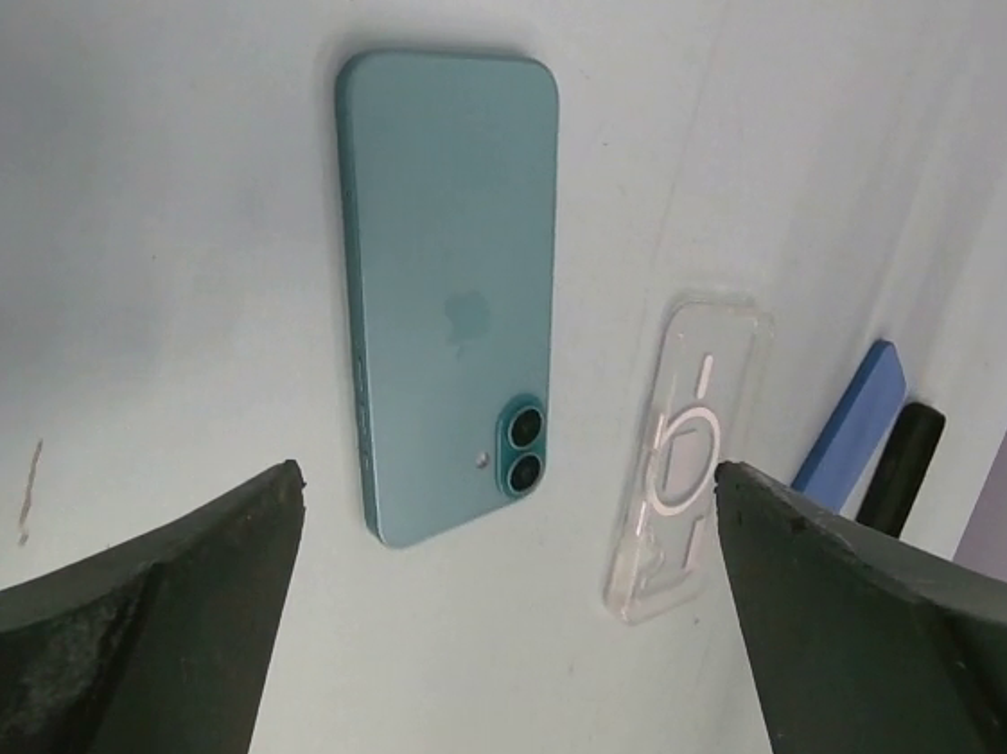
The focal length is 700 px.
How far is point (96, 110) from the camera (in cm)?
14.2
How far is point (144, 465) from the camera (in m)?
0.17
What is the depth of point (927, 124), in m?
0.39
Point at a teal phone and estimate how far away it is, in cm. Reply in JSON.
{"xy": [447, 135], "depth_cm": 19.0}
